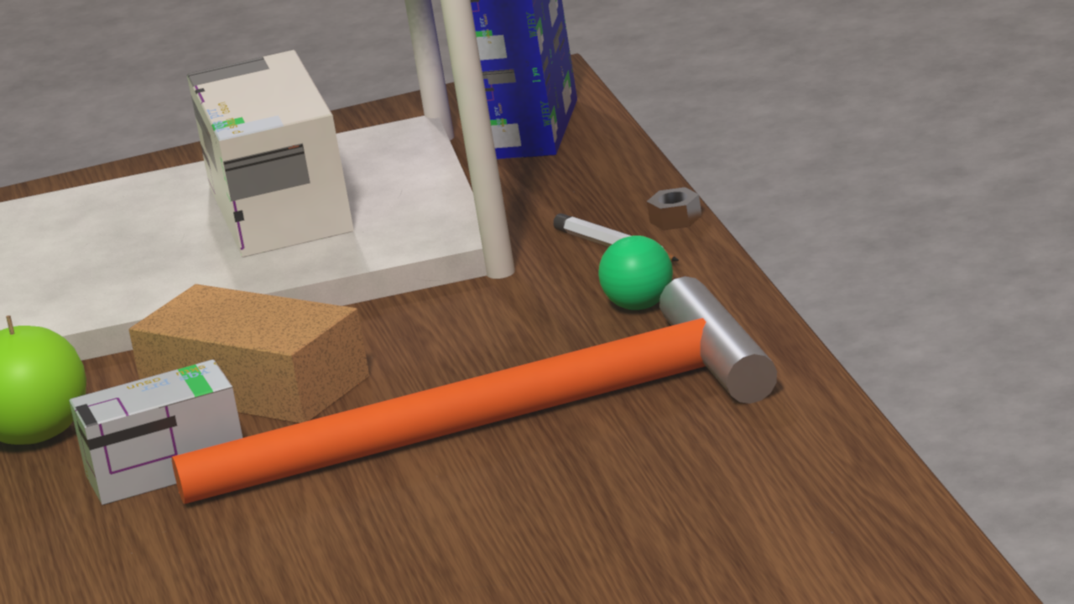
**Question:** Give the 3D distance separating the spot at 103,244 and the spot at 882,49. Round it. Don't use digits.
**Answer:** two hundred fifty centimetres

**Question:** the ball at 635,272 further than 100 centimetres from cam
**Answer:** yes

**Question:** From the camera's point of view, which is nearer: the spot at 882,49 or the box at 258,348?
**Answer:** the box at 258,348

